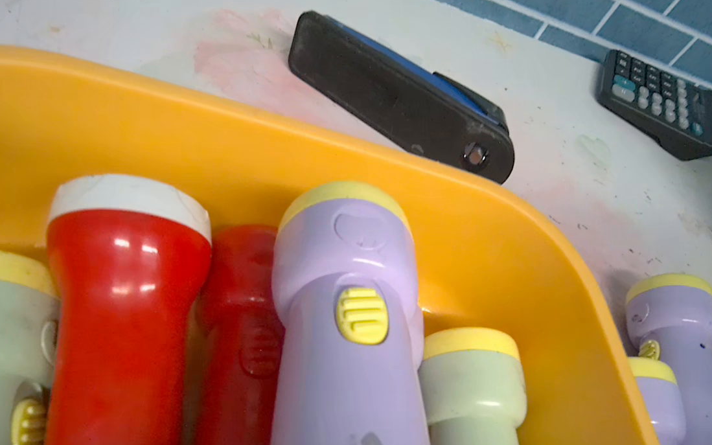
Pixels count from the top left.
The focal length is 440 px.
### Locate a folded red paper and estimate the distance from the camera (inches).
No folded red paper in view.

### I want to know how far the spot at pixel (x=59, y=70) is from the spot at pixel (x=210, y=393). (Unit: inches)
Around 4.2 in.

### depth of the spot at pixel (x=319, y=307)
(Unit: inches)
Around 4.4 in.

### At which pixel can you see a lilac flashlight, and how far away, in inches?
(x=344, y=398), 3.5 in

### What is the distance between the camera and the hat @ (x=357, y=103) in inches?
No hat in this image.

